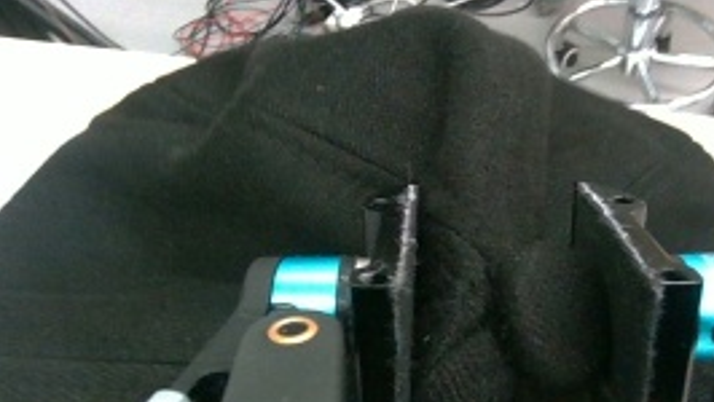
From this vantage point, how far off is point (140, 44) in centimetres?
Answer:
157.9 centimetres
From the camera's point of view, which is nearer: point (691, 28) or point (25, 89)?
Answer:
point (25, 89)
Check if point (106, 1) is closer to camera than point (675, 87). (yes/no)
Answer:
no
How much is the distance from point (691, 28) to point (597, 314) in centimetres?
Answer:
127.6 centimetres
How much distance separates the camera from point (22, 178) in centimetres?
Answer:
26.6 centimetres
